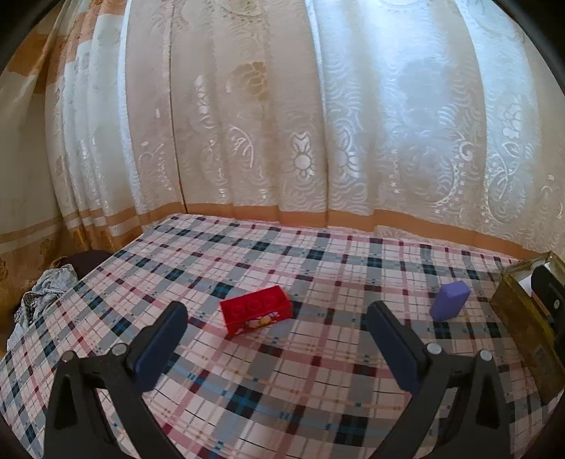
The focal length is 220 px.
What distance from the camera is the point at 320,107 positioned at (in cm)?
26.1

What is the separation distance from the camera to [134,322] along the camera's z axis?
0.20 m

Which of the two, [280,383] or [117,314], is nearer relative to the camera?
[280,383]

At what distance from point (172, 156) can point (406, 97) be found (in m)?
0.45

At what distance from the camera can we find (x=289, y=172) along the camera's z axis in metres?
0.34

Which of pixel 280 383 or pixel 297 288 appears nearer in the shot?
pixel 280 383

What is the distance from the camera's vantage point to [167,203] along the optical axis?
18.34 inches

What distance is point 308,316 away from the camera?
204mm

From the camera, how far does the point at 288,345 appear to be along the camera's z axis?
0.578 feet

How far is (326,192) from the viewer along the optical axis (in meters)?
0.34

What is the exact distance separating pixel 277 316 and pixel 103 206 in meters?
0.60

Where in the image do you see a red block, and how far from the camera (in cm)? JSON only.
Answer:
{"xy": [256, 313], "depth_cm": 18.9}

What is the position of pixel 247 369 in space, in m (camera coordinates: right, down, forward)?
(-0.024, 0.107, 0.156)

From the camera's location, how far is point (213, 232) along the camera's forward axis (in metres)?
0.38

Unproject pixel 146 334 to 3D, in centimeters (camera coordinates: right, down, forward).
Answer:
(-5.2, 3.7, 7.0)

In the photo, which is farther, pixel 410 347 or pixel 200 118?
pixel 200 118

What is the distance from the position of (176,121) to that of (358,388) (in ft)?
1.62

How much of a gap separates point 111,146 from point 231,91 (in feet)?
1.20

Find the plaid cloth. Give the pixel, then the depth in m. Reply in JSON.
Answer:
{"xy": [283, 371], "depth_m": 0.154}
